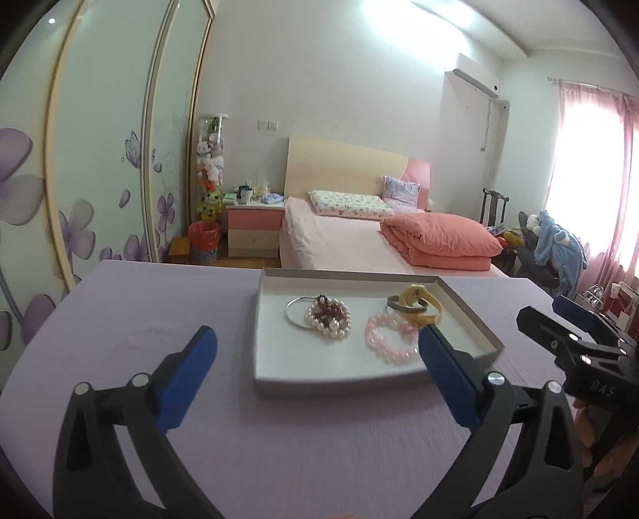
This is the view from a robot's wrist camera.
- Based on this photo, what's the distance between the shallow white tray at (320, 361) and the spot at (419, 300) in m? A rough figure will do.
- 0.2 m
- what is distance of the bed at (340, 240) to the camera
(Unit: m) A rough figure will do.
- 1.4 m
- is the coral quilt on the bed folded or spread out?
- It's folded up in a pile on the bed.
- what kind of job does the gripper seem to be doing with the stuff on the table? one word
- Sorting
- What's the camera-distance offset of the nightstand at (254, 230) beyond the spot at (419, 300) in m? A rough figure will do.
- 1.5 m
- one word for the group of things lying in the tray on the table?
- Jewelry
